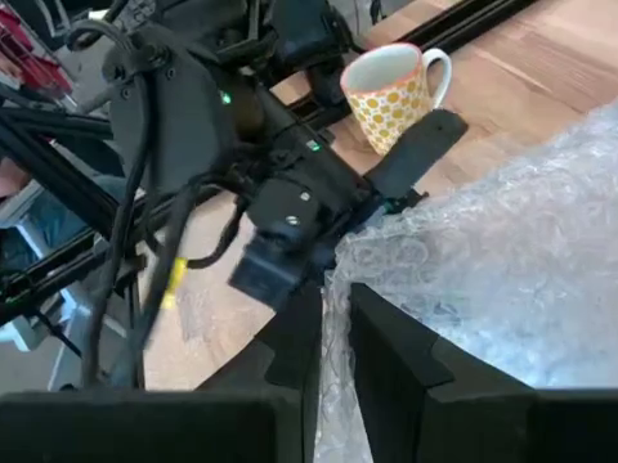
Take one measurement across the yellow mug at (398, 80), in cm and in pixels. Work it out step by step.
Actual size ≈ 9.9 cm
Endpoints: (358, 117), (433, 49)
Size in pixels = √((433 − 358)² + (117 − 49)²) = 101 px
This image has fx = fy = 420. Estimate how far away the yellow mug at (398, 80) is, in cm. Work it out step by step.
Depth = focal length × actual size ÷ size in pixels = 420 × 9.9 ÷ 101 = 41.2 cm
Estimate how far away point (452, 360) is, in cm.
6.5
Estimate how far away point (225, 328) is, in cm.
44.2
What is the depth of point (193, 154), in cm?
20.0
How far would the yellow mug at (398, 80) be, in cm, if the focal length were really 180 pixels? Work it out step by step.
Depth = focal length × actual size ÷ size in pixels = 180 × 9.9 ÷ 101 = 17.6 cm
